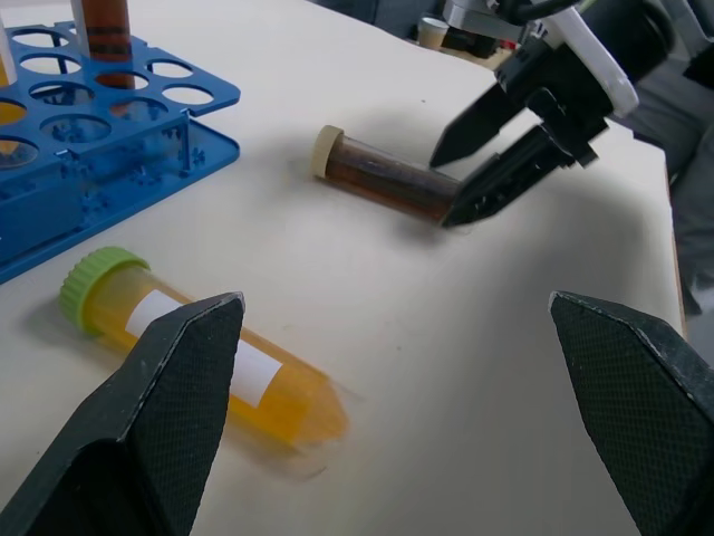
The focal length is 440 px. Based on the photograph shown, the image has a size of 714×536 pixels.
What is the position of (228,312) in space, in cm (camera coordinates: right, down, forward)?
(-2.6, 0.9, 9.0)

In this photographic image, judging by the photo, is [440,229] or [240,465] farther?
[440,229]

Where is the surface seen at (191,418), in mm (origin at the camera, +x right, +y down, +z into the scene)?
(-27, 24, 71)

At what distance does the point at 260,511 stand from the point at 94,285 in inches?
3.87

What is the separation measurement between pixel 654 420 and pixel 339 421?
10.6 cm

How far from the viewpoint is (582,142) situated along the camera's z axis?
0.219 meters

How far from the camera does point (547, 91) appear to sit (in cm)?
21.5

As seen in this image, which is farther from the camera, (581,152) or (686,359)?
(581,152)

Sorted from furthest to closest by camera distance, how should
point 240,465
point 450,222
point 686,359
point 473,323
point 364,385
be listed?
point 450,222 → point 473,323 → point 364,385 → point 240,465 → point 686,359

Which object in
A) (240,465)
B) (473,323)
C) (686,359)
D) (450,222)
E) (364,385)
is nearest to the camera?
(686,359)

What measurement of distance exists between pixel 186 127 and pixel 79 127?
0.167 feet

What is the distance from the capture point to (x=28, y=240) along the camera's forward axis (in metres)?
0.186

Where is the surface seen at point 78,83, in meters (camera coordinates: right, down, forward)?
(-0.147, -0.098, 0.232)

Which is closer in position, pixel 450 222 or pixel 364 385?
pixel 364 385

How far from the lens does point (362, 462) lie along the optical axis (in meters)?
0.156

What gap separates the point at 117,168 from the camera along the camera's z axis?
0.784ft

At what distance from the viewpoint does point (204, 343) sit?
78 millimetres

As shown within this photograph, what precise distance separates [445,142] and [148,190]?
0.648 ft

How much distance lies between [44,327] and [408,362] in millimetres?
148

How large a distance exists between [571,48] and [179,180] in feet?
0.701

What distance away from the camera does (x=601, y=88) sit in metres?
0.204

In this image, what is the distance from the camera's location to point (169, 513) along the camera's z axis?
63 millimetres

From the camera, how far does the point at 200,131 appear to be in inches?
11.84
